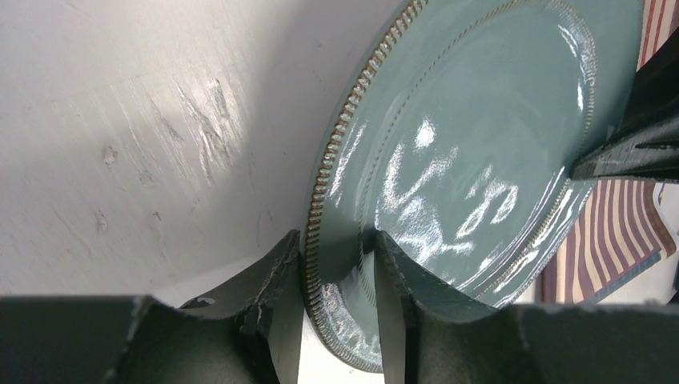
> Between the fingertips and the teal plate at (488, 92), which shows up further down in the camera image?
The fingertips
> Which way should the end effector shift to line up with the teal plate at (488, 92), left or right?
Right
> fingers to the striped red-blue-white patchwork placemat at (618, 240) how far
0.316 meters
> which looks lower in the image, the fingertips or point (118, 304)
Point (118, 304)
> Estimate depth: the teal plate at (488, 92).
0.167 meters
